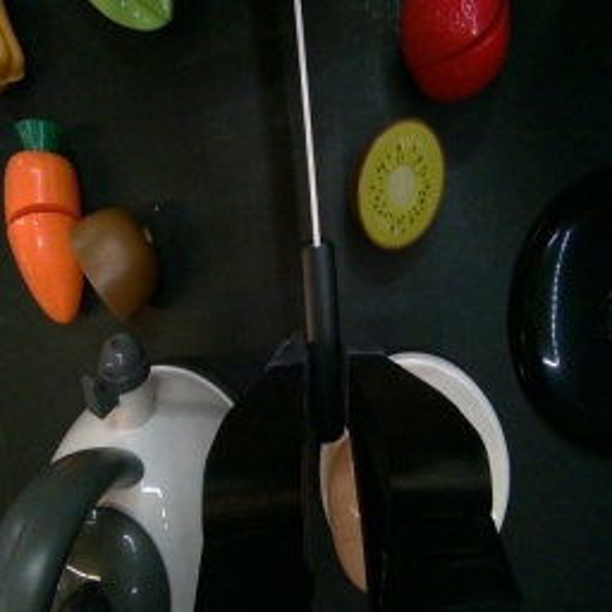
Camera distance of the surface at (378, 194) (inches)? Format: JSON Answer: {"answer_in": 6.1}
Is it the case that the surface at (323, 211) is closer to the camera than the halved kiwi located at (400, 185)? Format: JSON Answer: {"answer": false}
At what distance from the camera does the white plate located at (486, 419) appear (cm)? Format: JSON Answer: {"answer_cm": 17.4}
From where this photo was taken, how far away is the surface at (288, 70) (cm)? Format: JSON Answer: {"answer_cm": 18.4}
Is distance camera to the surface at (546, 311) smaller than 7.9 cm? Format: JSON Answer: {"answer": false}
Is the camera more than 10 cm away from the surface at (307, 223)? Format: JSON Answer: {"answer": true}
